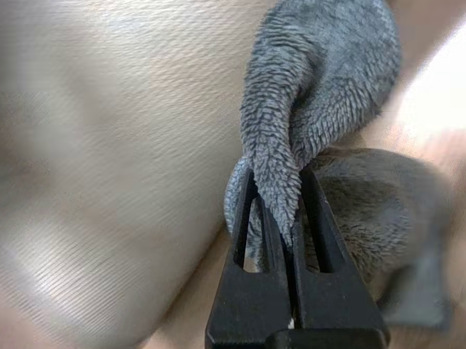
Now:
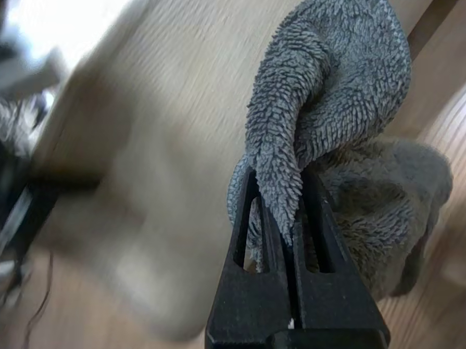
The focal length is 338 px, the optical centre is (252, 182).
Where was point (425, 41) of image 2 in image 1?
out of view
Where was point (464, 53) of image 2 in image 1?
out of view
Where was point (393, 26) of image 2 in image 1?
moved
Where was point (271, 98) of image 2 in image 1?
moved
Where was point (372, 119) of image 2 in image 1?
moved
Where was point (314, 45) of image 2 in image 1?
moved
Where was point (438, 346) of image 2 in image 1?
[442, 346]
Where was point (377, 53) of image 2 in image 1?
moved
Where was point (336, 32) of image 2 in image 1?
moved
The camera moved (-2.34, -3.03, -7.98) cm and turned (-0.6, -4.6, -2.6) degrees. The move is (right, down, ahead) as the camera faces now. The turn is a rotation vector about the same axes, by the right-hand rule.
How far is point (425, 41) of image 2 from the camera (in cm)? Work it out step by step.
Same point in image 1: out of view, so can't triangulate
Depth ≈ 29.1 cm
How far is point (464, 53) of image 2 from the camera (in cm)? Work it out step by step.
Same point in image 1: out of view, so can't triangulate
Depth ≈ 27.3 cm
